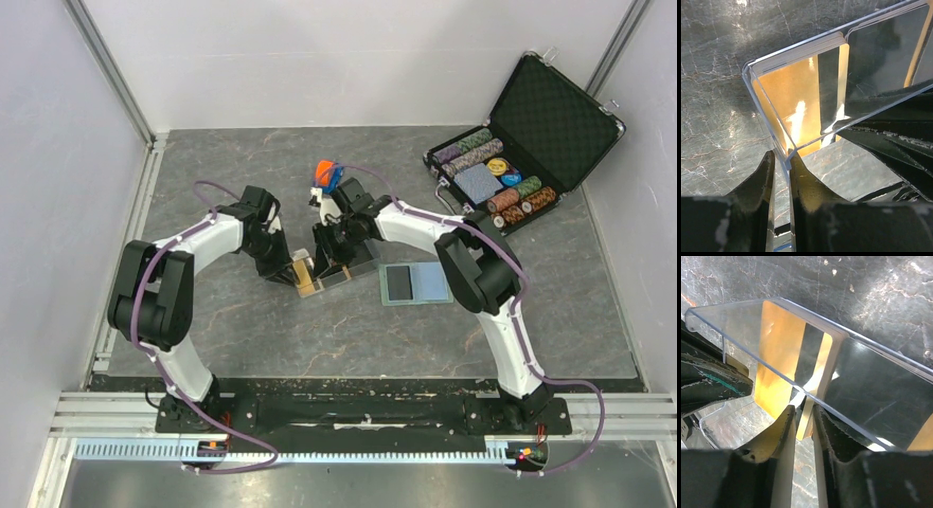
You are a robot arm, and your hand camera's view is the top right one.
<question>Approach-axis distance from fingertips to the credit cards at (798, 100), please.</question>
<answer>0.8 in forward.</answer>
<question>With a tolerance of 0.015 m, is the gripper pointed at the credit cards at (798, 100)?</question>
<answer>Nope</answer>
